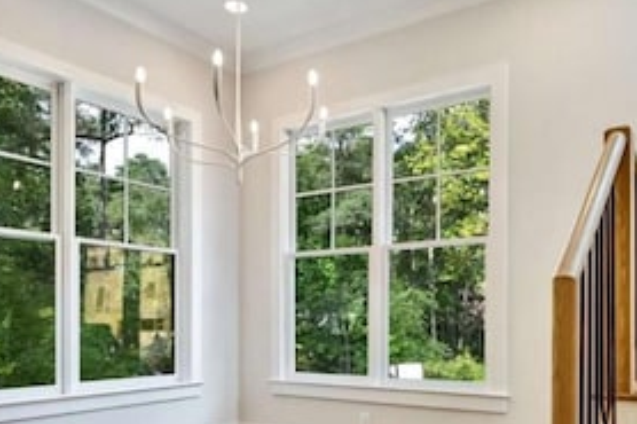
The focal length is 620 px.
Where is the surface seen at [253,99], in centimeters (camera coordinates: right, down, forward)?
(-46, -81, 500)

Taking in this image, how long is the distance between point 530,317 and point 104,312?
2.65 metres

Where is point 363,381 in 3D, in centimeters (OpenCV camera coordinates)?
(31, 115, 401)

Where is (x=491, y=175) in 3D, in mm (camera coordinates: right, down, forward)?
(1046, -202, 3669)

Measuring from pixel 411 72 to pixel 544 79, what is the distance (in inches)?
35.1

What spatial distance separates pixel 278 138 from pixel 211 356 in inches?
65.9

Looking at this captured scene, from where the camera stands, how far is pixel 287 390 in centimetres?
436

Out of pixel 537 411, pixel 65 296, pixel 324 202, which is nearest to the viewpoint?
pixel 537 411

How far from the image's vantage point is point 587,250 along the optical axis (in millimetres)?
1632

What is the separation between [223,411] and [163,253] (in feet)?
4.05

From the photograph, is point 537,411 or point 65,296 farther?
point 65,296

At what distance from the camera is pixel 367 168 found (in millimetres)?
4323

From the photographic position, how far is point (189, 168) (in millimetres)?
4604

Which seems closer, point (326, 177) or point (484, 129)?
point (484, 129)

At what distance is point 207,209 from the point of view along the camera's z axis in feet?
15.2

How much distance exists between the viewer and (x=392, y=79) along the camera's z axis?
166 inches

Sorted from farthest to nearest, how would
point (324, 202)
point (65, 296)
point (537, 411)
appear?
point (324, 202) > point (65, 296) > point (537, 411)

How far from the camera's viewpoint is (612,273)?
2025 millimetres

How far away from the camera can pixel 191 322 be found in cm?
441

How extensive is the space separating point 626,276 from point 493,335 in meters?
1.51

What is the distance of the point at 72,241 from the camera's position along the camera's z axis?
153 inches

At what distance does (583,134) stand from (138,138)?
2.84 meters

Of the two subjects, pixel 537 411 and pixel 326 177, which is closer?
pixel 537 411
